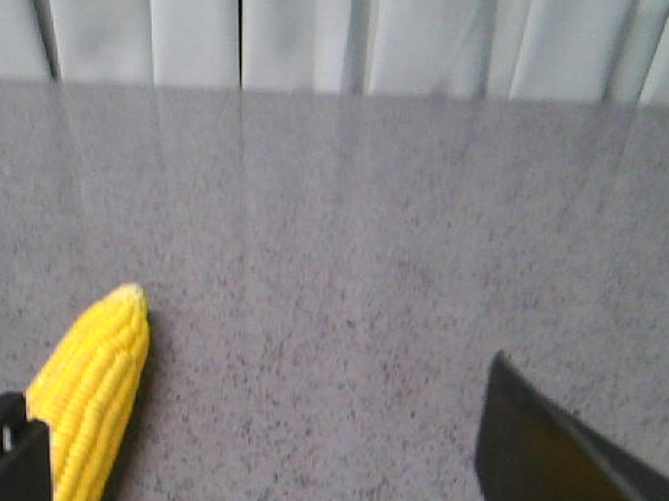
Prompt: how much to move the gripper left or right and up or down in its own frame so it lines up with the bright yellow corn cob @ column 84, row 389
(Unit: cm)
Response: 7.7 left; 10.4 down

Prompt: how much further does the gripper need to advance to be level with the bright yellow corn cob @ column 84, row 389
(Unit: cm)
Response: 18.0

